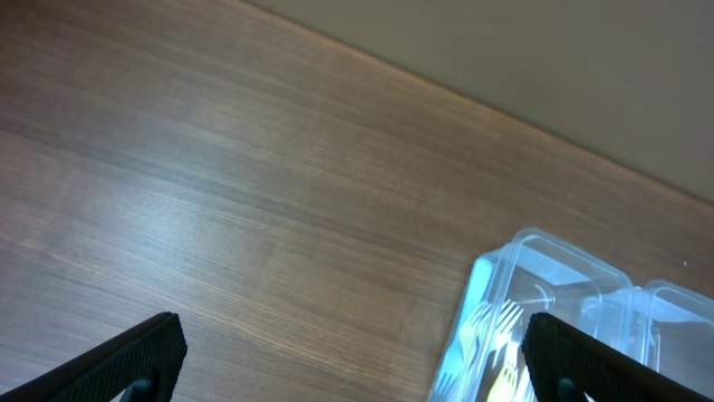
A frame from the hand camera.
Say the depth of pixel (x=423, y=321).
Approx. 40.5 cm.
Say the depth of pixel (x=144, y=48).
Approx. 43.9 cm.
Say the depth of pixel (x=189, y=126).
Approx. 42.0 cm.
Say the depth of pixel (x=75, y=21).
Approx. 43.3 cm.
